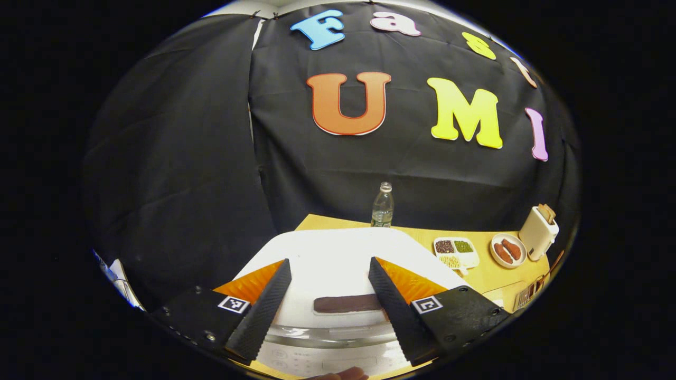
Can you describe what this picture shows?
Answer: A fisheye view past two black and orange gripper fingers shows a table with a bottle and food on it, in front of a dark curtain decorated with colourful letters.
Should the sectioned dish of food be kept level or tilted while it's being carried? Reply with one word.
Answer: Level
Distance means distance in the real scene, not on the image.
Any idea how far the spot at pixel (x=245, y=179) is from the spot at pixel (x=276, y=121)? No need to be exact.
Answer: 300 mm.
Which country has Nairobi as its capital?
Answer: Nairobi is the capital of Kenya.
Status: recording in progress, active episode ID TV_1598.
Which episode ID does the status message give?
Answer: Episode TV_1598
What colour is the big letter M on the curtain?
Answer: The letter M is yellow.
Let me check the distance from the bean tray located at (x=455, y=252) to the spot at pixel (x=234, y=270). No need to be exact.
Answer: 919 mm.
